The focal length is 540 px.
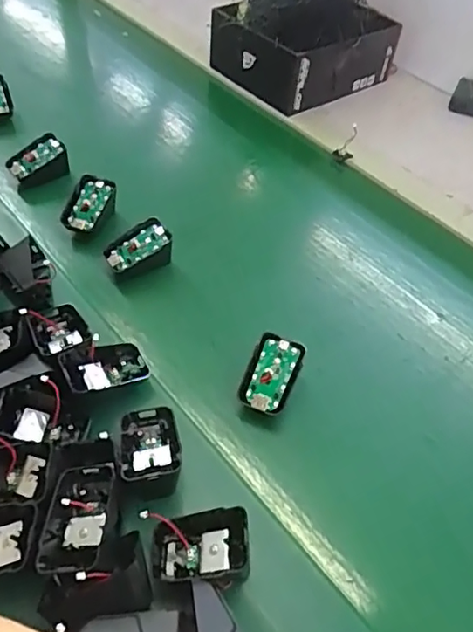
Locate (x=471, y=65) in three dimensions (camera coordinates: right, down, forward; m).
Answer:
(0.373, -0.396, 0.839)

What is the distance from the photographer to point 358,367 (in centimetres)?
50.7

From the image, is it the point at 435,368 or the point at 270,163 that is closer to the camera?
the point at 435,368

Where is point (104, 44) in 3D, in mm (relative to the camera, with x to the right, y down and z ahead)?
(-261, -538, 1070)

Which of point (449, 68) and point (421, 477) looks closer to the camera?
point (421, 477)

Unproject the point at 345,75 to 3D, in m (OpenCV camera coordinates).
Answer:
(0.169, -0.373, 0.827)

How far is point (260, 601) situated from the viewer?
0.372 meters

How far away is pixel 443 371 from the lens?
516 millimetres

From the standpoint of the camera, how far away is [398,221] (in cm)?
67.6

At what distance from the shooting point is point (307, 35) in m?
0.759

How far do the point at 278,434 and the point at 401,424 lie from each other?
0.111 m

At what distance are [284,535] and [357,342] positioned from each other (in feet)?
0.667

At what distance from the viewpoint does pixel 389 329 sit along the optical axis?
0.545 metres

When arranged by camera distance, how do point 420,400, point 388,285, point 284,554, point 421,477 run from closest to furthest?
point 284,554, point 421,477, point 420,400, point 388,285

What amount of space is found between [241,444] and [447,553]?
0.181 metres

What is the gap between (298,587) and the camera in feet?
1.265

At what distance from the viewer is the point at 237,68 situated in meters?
0.844

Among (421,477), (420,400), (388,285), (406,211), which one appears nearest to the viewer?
(421,477)

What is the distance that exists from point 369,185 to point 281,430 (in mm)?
403

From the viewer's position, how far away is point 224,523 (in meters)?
0.378

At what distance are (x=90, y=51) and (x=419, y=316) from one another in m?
0.909

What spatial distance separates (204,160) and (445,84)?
0.420 metres

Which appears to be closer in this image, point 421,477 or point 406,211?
point 421,477
